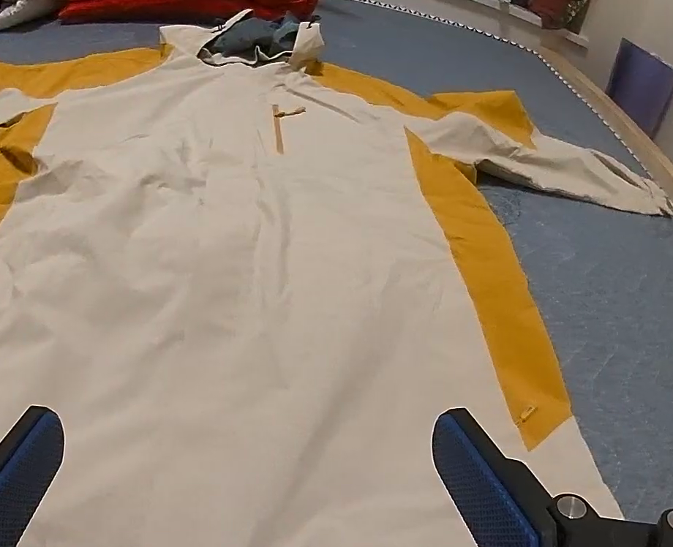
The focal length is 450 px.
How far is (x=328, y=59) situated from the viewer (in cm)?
80.1

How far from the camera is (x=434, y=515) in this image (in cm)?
24.5

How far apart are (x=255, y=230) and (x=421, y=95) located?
0.52 metres

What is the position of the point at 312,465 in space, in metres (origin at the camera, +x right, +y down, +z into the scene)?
(-0.011, 0.115, 0.254)

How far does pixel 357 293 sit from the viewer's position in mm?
361

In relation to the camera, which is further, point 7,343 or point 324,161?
point 324,161

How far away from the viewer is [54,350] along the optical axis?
0.842 ft

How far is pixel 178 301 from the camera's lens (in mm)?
310

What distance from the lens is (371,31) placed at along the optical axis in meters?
1.01

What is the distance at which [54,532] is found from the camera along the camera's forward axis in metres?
0.18

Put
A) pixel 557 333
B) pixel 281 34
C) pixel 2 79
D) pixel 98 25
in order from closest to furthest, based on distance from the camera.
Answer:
pixel 557 333 < pixel 2 79 < pixel 281 34 < pixel 98 25

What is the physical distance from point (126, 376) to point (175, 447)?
0.196ft

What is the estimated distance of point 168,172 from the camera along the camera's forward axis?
0.41 m

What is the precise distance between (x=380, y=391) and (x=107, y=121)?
0.43m

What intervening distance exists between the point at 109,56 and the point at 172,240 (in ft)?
1.61

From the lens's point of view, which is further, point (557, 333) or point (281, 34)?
point (281, 34)

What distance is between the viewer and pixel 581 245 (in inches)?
20.95

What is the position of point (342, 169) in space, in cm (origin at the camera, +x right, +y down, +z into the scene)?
(0.9, -11.6, 49.8)

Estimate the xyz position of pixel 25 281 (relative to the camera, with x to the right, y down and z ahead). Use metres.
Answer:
(-0.231, 0.006, 0.280)

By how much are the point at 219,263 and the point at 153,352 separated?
0.09 metres

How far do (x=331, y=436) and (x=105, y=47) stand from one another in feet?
2.64

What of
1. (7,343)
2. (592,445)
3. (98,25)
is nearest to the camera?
(7,343)

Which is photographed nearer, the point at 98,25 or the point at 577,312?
the point at 577,312
